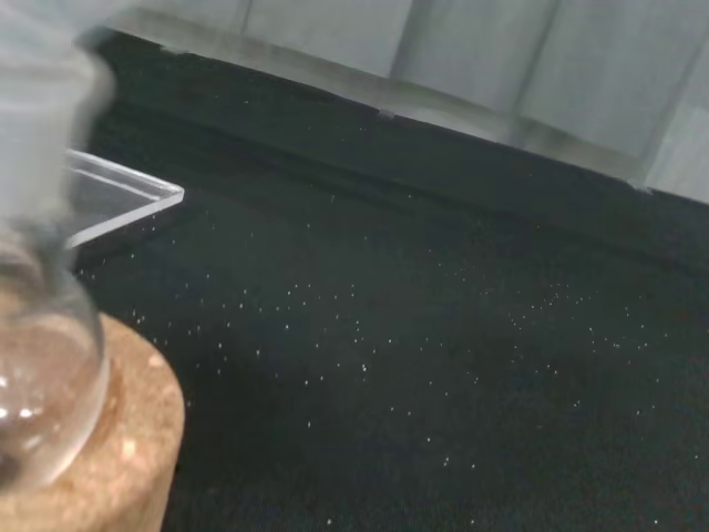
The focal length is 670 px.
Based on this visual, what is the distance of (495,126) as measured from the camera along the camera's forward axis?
1125 millimetres

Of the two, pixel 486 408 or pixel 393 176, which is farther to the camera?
pixel 393 176

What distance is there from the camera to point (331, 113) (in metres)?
0.66

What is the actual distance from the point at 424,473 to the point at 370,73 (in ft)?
3.18

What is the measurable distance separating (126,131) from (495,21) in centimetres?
79.5

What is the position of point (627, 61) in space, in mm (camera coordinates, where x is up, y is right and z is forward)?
(320, 419, 1061)

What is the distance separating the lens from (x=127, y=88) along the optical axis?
1.697ft

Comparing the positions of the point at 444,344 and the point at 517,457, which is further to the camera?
the point at 444,344

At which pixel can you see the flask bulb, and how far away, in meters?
[40,399], 0.107 meters

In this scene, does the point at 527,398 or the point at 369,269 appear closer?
the point at 527,398

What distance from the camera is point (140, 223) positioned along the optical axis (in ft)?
0.93

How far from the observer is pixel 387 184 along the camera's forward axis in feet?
1.51

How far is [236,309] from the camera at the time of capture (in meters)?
0.24

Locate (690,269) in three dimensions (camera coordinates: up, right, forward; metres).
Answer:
(-0.002, 0.228, 0.468)

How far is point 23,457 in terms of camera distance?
10.4cm

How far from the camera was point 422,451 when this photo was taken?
0.19m

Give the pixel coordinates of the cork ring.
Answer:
[117,466]

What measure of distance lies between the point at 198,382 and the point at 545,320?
176 millimetres

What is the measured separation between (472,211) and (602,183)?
310 mm
